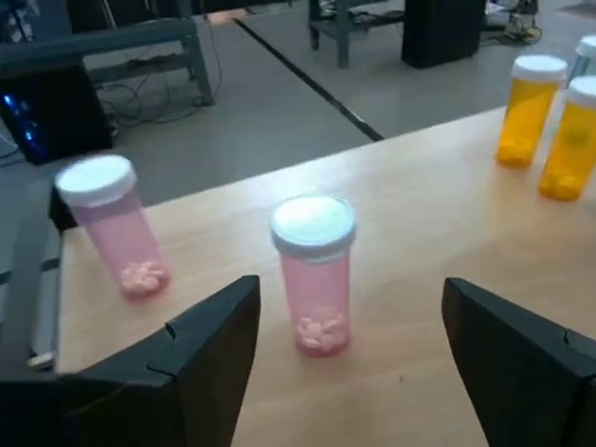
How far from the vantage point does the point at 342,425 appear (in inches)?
5.31

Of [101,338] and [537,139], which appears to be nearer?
[101,338]

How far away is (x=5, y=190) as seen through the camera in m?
2.199

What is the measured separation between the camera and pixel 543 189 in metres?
0.215

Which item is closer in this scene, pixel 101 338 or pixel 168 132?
pixel 101 338

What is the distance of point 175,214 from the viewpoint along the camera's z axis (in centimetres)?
23.6

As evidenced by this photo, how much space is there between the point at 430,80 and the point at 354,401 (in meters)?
2.999

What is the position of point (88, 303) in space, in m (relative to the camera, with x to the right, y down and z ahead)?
(-0.096, 0.037, 0.190)

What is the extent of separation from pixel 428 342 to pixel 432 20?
10.082 ft

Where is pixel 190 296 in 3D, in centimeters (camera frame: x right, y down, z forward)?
(-4.9, 3.3, 18.7)

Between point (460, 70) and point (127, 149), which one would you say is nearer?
point (127, 149)

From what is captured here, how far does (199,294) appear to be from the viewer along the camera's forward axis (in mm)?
187

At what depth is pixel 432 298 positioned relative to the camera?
170 millimetres

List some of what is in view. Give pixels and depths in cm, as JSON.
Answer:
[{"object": "shelf", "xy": [421, 186], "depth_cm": 23.2}]

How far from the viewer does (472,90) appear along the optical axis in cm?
260.3

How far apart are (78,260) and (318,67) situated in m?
3.161

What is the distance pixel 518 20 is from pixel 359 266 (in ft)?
13.582

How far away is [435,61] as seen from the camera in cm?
292.4
